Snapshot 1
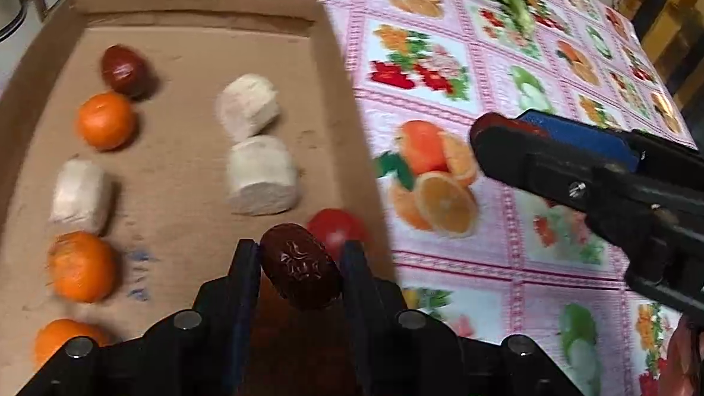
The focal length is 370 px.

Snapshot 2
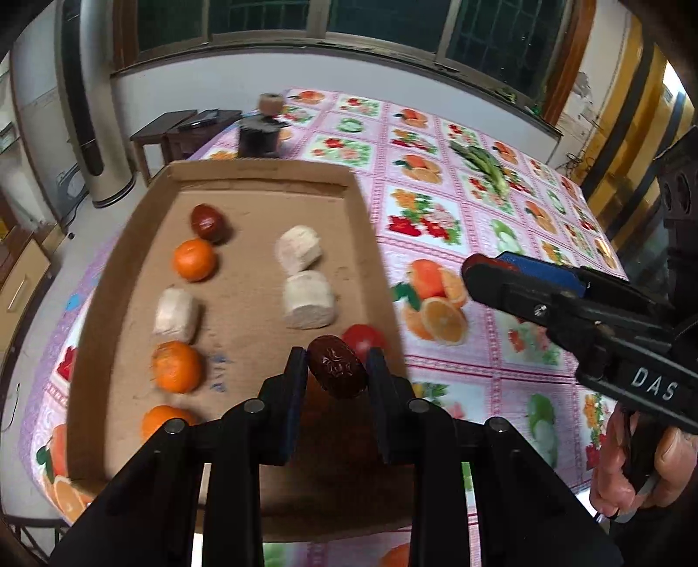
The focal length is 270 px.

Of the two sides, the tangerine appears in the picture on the left.
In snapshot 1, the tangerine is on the left.
